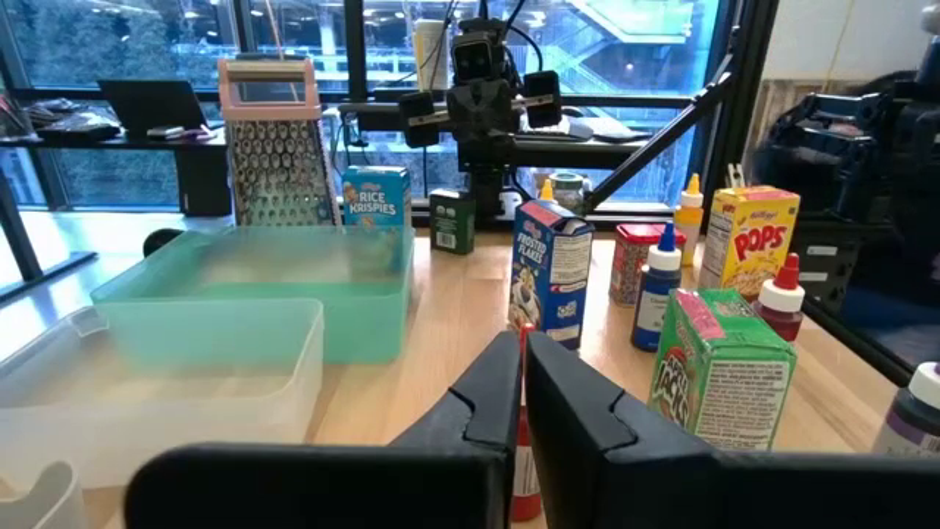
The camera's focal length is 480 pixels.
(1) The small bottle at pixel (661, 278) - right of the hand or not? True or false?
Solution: True.
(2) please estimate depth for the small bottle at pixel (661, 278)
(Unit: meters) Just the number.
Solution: 0.413
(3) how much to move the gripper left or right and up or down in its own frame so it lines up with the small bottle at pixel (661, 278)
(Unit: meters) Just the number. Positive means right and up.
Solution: (0.152, -0.093)
